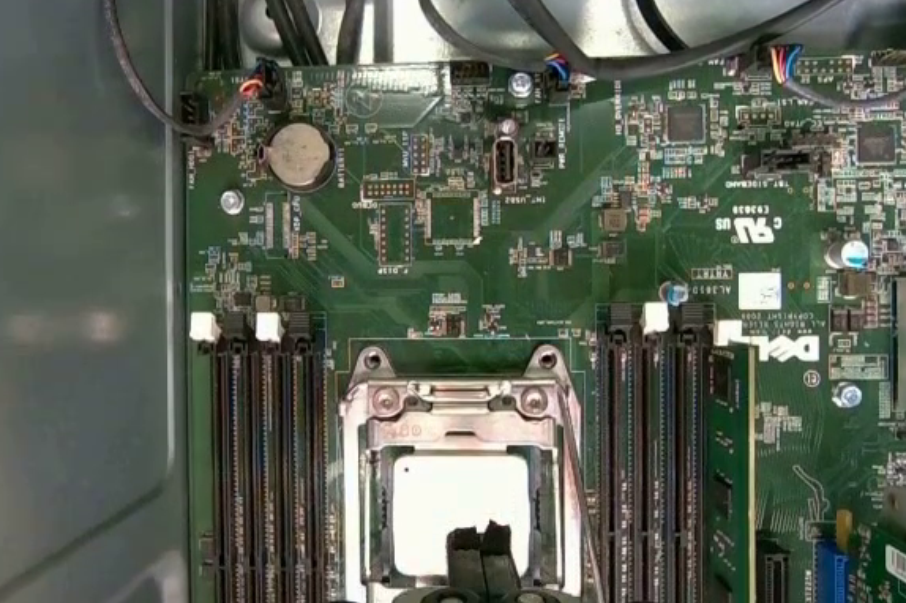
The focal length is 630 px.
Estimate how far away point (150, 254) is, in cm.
19.0
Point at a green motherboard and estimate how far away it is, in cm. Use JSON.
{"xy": [701, 232], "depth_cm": 19.6}
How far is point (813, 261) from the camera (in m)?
0.193
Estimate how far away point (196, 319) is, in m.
0.188
